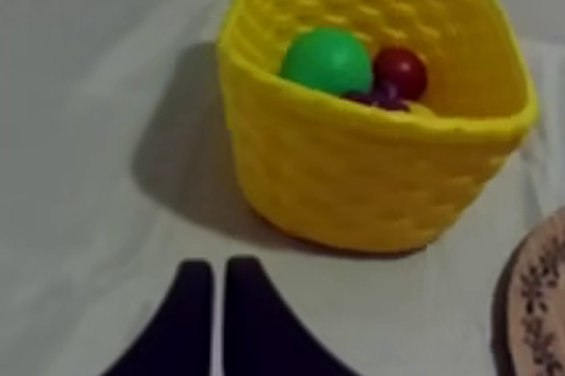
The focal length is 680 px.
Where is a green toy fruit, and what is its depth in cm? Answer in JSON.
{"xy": [327, 56], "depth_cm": 45.6}
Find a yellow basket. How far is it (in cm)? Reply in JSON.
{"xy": [359, 175], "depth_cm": 35.9}
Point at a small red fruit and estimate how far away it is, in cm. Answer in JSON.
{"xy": [401, 70], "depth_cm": 51.1}
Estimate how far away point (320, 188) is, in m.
0.37
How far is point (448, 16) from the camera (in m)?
0.51
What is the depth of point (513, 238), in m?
0.42
